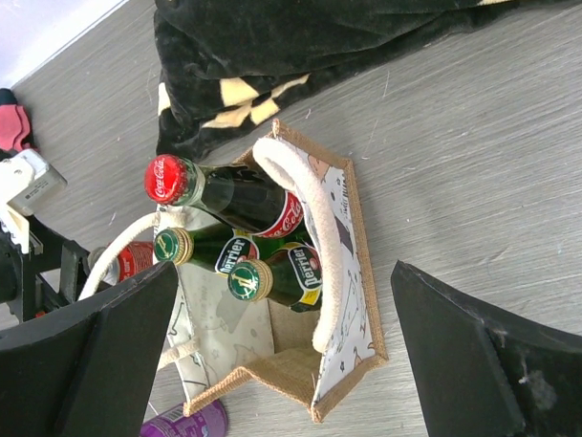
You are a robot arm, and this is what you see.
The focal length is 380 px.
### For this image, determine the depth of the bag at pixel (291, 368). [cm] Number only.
30.4

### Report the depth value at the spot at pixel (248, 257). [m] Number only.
0.328

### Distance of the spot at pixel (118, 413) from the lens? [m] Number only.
0.099

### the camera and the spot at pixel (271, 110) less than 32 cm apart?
no

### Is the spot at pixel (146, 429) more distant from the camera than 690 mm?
no

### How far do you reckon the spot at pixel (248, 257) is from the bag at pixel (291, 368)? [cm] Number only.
9.9

